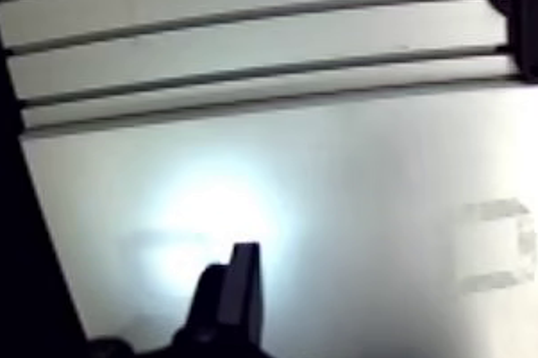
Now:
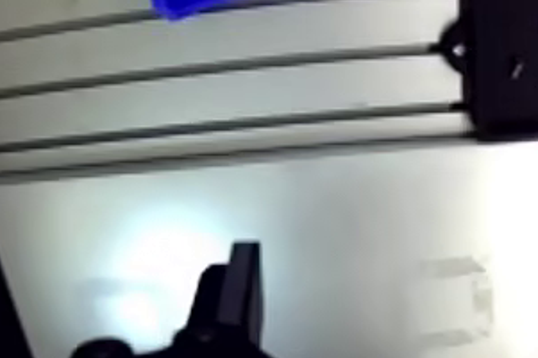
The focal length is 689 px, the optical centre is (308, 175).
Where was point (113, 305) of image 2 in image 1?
[158, 256]
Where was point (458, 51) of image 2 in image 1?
out of view
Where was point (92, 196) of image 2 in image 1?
[138, 145]
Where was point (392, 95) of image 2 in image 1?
[438, 39]
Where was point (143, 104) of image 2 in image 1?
[190, 52]
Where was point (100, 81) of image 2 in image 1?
[146, 30]
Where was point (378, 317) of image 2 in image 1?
[424, 261]
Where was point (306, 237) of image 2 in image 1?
[354, 181]
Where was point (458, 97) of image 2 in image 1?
[503, 40]
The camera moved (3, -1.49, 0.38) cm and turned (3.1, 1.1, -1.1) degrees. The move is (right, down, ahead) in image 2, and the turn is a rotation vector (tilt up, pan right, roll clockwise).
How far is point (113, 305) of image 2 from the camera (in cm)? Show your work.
Match in image 1: (158, 256)
Lens distortion: too large to triangulate
Estimated depth ≈ 62.5 cm
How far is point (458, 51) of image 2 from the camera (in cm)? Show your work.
Match in image 1: out of view, so can't triangulate
Estimated depth ≈ 52.9 cm
